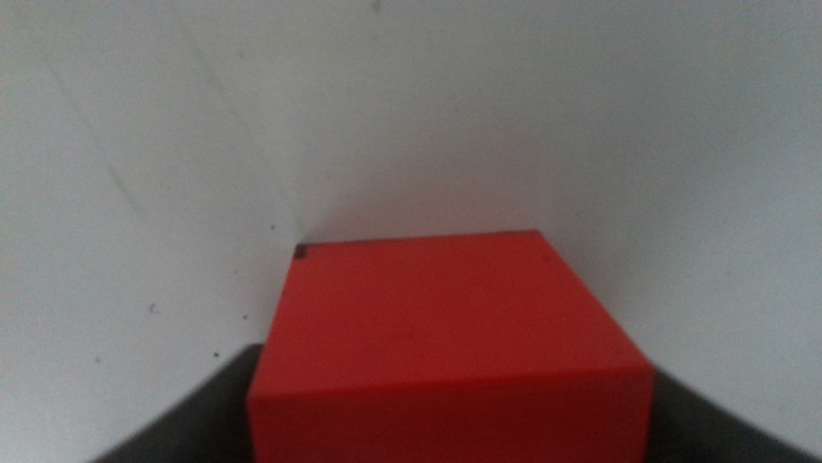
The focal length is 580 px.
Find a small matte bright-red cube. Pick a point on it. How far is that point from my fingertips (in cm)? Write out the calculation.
Where the fingertips would meet: at (430, 383), depth ≈ 11.9 cm
Small matte bright-red cube: at (450, 355), depth ≈ 8.7 cm
Ahead = object depth - fingertip depth = 8.7 - 11.9 = -3.2 cm
Right of the fingertips ≈ 0.2 cm
Down from the fingertips ≈ -1.3 cm
Total distance = sqrt(ahead^2 + right^2 + down^2) = sqrt((-3.2)^2 + 0.2^2 + (-1.3)^2) = 3.5 cm
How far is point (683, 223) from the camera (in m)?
0.14
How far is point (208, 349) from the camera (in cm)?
13.0
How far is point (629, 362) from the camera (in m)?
0.09
